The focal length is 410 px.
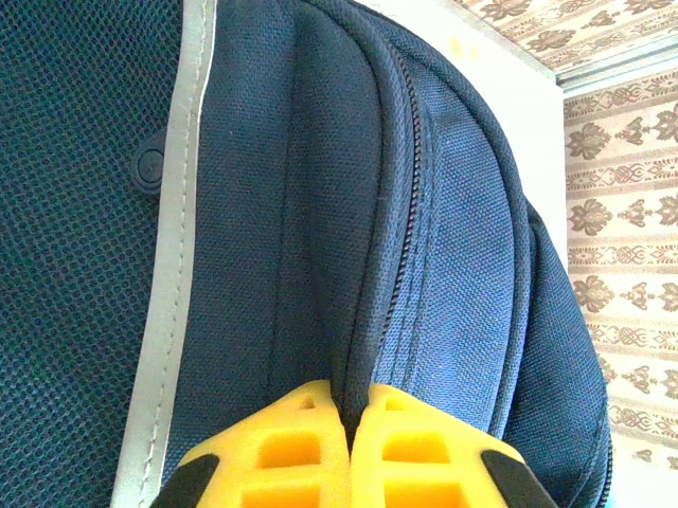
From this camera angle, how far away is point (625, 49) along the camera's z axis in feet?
2.231

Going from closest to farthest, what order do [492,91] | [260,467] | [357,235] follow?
1. [260,467]
2. [357,235]
3. [492,91]

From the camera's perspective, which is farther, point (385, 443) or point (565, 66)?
point (565, 66)

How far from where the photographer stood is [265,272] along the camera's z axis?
11.7 centimetres

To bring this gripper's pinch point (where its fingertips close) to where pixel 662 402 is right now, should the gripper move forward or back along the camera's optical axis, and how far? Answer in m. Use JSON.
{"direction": "forward", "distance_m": 0.566}

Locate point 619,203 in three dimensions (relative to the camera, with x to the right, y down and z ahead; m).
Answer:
(0.484, -0.089, 0.715)

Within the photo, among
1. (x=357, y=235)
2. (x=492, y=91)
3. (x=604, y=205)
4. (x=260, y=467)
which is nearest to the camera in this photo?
(x=260, y=467)

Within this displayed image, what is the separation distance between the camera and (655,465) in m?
0.666

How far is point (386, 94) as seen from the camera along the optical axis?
9.1 cm

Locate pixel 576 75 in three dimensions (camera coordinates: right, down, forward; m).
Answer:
(0.428, -0.327, 0.746)

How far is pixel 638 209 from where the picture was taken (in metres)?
0.694

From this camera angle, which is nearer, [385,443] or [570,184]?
[385,443]

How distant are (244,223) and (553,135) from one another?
28.86 inches

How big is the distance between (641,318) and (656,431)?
18.3 centimetres

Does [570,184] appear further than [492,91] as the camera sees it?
Yes

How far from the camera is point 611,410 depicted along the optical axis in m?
0.712

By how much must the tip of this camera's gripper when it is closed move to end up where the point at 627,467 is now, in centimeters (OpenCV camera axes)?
(48.2, 32.7, 60.0)

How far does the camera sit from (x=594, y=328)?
739mm

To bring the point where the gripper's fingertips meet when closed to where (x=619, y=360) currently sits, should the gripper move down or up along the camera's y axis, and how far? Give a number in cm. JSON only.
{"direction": "down", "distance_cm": 14.9}

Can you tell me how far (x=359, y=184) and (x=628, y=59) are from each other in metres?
0.827

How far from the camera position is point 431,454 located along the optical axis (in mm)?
71

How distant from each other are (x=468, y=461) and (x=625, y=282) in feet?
2.615

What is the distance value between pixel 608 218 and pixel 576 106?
0.736 feet

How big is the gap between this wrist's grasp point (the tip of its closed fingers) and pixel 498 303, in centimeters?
4.9

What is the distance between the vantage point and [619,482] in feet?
2.308

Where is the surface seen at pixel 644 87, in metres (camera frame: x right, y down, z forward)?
(0.512, -0.284, 0.692)

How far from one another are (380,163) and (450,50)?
1.620 feet
